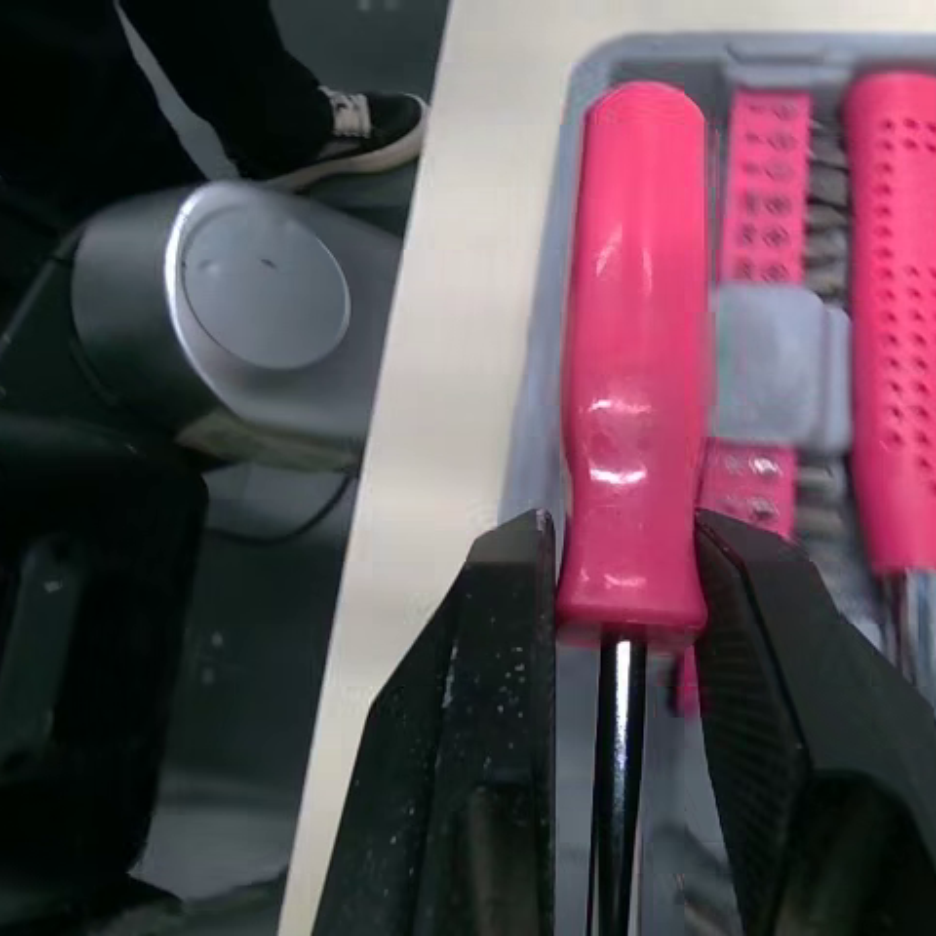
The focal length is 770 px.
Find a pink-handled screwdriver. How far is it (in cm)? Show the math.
Position in the image: (636, 350)
Edges: (570, 507), (693, 510)
Apparent size = √((693 - 570)² + (510 - 507)²) = 123 px
Physical size ≈ 1.5 cm
Distance = focal length × physical size / apparent size = 770 × 1.5 / 123 = 9.4 cm
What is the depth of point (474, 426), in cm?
16.0
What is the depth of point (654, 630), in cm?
8.5
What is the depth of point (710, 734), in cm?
8.3
